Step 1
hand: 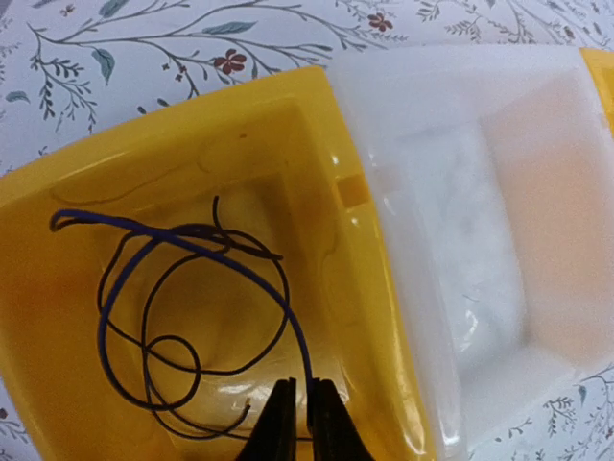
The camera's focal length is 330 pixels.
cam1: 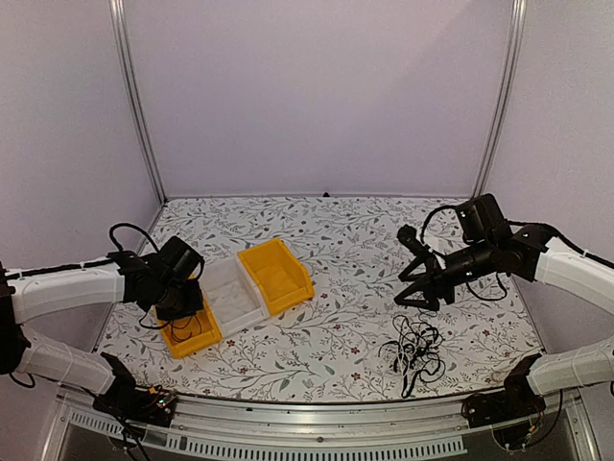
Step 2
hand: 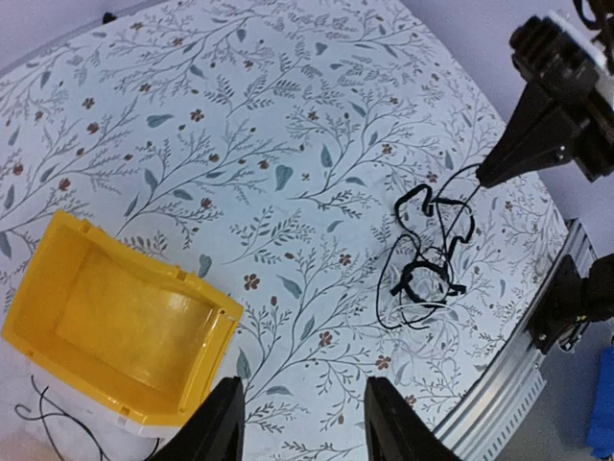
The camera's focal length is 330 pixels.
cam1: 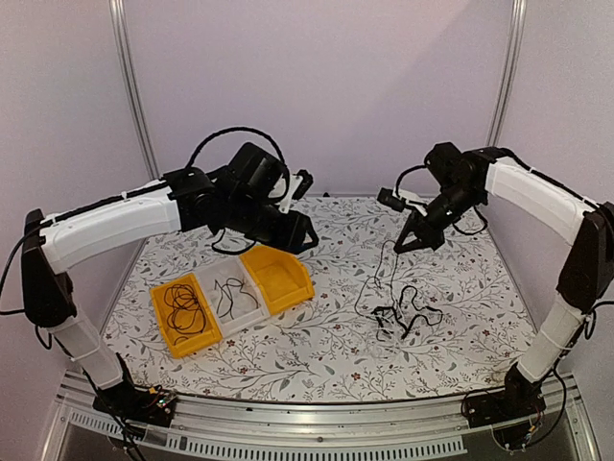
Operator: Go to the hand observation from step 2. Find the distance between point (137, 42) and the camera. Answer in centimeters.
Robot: Point (137, 42) sits about 36 cm away.
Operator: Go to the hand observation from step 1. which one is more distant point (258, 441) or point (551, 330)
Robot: Point (551, 330) is farther.
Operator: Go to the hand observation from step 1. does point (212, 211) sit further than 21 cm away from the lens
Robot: nope
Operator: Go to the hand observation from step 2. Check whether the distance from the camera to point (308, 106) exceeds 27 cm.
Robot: yep
